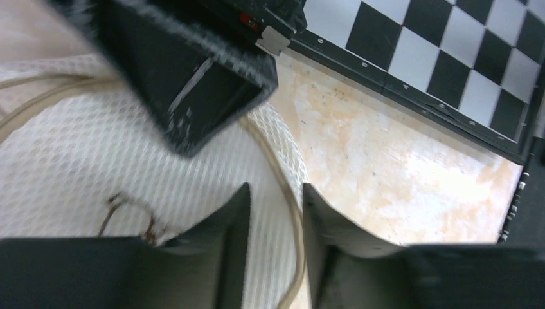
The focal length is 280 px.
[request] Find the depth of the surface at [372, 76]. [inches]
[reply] 7.5 inches
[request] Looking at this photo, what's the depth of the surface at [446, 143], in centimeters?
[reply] 24.0 centimeters
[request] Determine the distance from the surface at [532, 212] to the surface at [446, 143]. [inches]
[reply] 5.1 inches
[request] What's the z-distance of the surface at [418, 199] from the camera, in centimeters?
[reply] 23.3 centimeters
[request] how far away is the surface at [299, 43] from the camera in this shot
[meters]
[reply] 0.173 meters
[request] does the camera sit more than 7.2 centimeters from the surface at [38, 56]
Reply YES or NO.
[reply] YES
